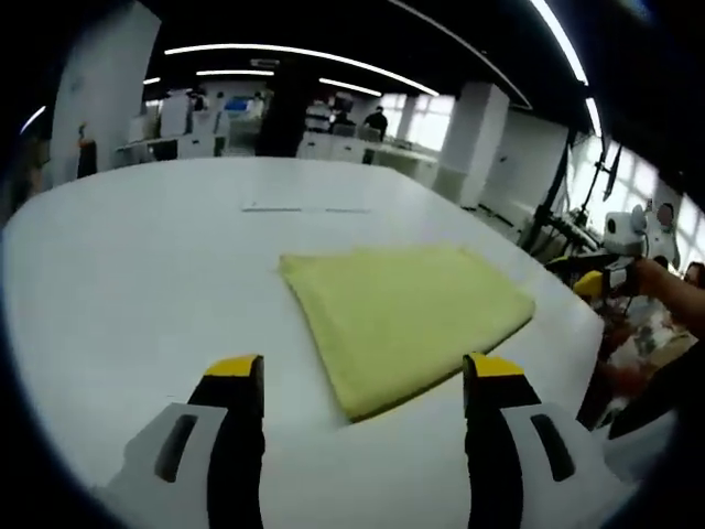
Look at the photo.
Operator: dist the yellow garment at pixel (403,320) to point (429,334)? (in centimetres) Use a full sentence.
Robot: Between the yellow garment at pixel (403,320) and point (429,334), the distance is 3.4 centimetres.
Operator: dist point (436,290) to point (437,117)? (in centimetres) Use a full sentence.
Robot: Between point (436,290) and point (437,117), the distance is 594.0 centimetres.
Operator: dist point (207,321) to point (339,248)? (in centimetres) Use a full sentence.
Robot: Between point (207,321) and point (339,248), the distance is 22.4 centimetres.
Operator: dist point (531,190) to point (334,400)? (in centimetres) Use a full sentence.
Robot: Between point (531,190) and point (334,400), the distance is 515.1 centimetres.
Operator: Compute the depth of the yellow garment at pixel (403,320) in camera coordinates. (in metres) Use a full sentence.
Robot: In this image, the depth of the yellow garment at pixel (403,320) is roughly 0.256 metres.
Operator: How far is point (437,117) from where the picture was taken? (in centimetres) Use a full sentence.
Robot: The depth of point (437,117) is 477.4 centimetres.
